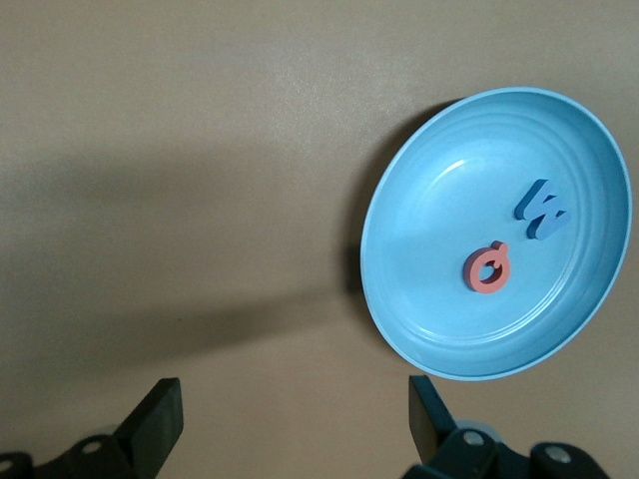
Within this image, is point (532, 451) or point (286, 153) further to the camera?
point (286, 153)

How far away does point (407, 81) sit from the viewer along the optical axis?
0.240 meters

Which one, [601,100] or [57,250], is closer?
[57,250]

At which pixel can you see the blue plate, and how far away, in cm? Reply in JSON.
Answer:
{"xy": [420, 299], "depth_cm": 27.4}

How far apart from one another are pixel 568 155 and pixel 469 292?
0.386 ft

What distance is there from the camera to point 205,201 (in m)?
0.232

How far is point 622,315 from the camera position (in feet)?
1.055

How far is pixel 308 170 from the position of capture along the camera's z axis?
0.240m

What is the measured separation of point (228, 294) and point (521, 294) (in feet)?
0.706

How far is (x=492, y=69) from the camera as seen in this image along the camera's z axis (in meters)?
0.250

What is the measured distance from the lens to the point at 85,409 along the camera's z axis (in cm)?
24.7

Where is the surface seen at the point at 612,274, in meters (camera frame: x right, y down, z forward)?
(0.210, 0.024, 0.276)

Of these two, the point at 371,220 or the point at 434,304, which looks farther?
the point at 434,304

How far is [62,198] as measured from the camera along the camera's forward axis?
0.216 m

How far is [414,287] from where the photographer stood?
271 mm

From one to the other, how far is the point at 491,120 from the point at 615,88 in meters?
0.105

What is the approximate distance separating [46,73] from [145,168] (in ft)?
0.217

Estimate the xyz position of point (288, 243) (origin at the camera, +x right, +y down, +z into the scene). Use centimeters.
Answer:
(-2.2, 0.2, 24.8)
